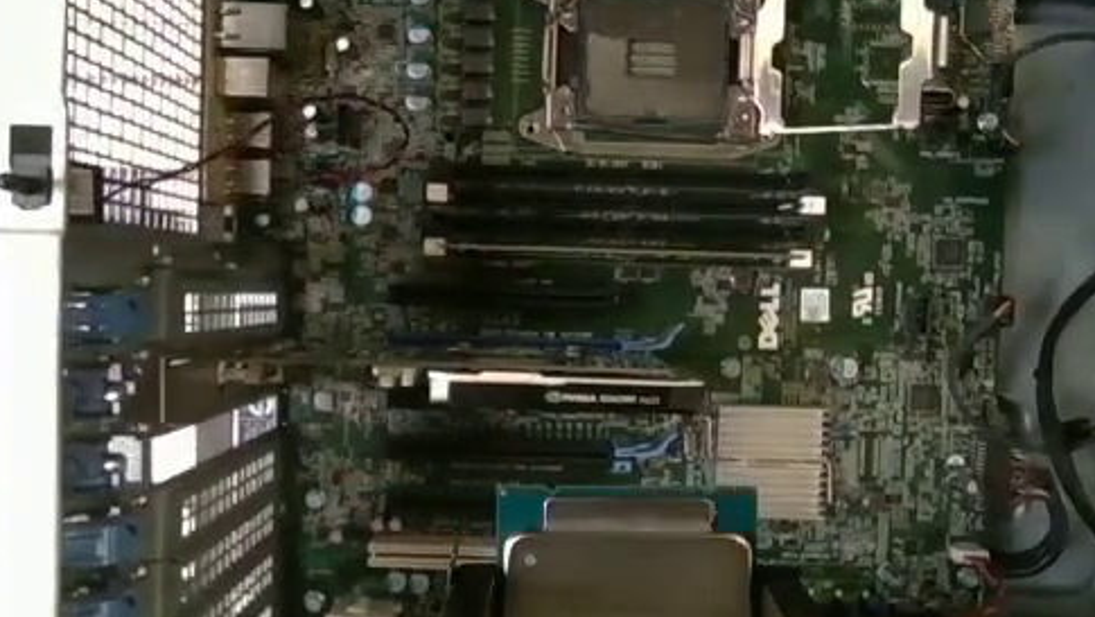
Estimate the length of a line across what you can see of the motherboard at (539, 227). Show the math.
Actual size ≈ 29.5 cm
Endpoints: (263, 227), (1001, 227)
Size in the image = 1001 − 263 = 738 px
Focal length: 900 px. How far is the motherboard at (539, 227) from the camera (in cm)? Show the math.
Distance from the camera = focal length × actual size / size in the image = 900 × 29.5 / 738 = 36.0 cm
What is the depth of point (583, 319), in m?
0.358
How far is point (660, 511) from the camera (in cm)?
15.8
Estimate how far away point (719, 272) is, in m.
0.358
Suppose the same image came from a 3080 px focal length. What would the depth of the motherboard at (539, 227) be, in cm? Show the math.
Distance from the camera = focal length × actual size / size in the image = 3080 × 29.5 / 738 = 123.1 cm
